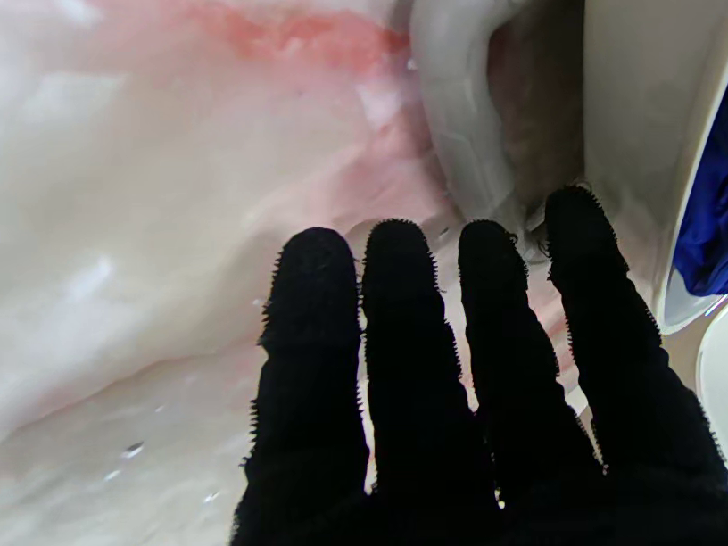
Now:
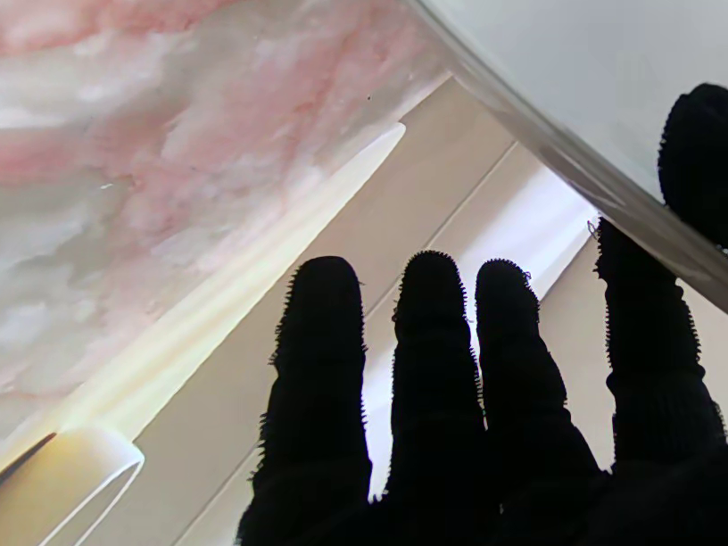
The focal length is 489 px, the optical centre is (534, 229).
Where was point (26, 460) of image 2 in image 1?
out of view
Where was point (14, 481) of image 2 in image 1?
out of view
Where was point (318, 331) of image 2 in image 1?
on the gripper
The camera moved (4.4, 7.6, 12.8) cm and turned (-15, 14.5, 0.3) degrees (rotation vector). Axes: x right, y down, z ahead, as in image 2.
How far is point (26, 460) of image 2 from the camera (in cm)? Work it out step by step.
Same point in image 1: out of view, so can't triangulate
Depth ≈ 28.3 cm
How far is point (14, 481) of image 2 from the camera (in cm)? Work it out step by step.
Same point in image 1: out of view, so can't triangulate
Depth ≈ 27.8 cm
